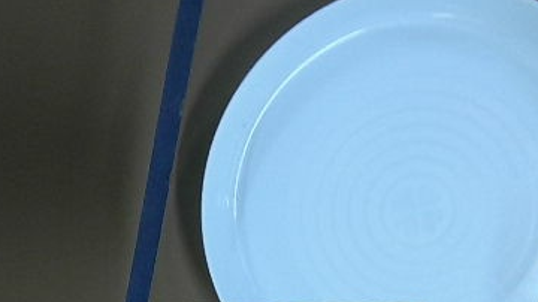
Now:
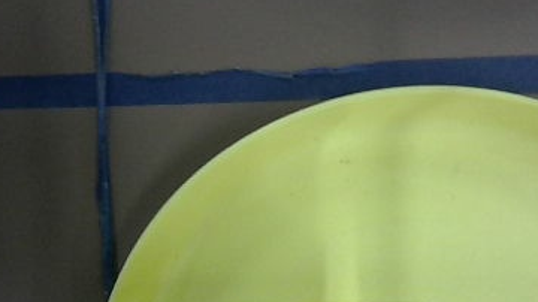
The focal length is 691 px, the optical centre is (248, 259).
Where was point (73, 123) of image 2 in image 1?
out of view
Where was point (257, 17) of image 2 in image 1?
out of view
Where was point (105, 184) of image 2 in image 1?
out of view
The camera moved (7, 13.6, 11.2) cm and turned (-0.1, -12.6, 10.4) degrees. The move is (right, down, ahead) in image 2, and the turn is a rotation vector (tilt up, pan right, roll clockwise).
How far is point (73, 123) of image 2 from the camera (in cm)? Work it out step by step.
Same point in image 1: out of view, so can't triangulate
Estimated depth ≈ 22.1 cm
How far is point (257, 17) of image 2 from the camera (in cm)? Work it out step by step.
Same point in image 1: out of view, so can't triangulate
Estimated depth ≈ 20.5 cm
